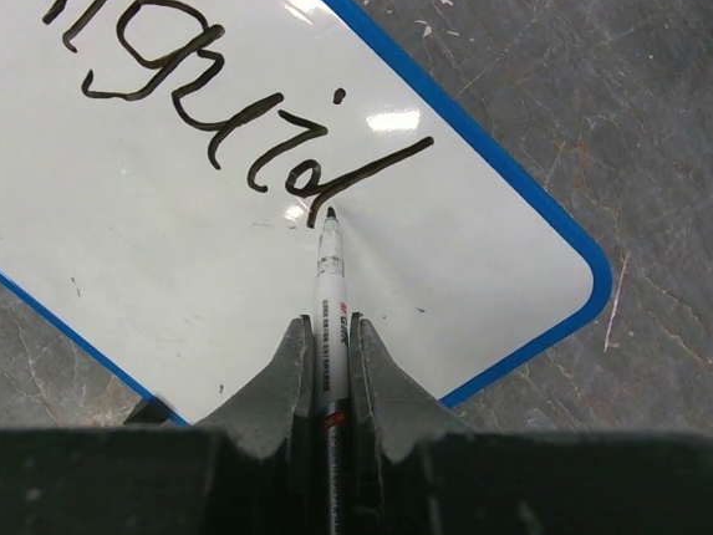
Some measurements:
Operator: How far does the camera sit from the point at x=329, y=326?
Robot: 12.9 centimetres
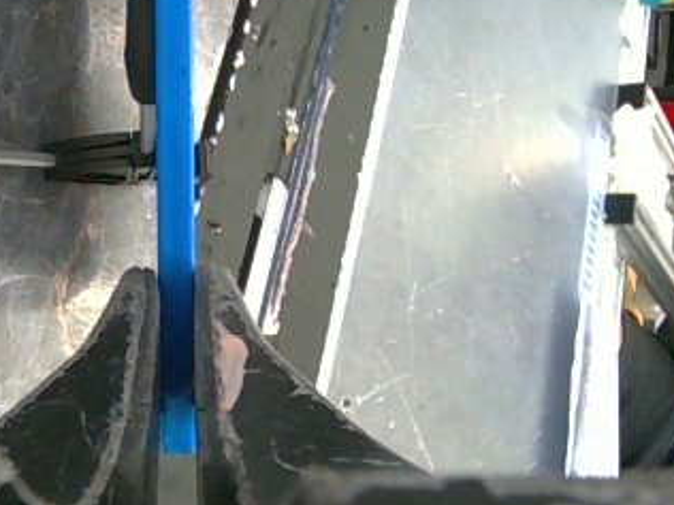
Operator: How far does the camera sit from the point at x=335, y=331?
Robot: 48.0 centimetres
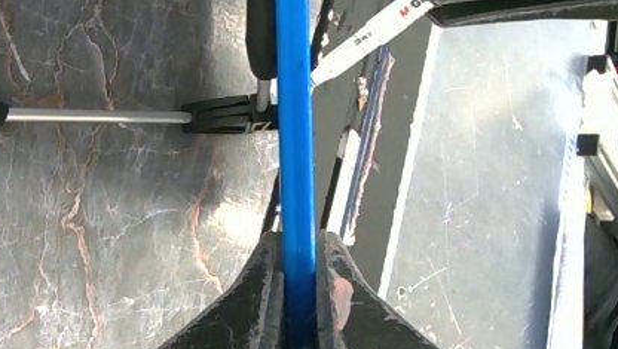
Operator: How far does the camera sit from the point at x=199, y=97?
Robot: 30.6 centimetres
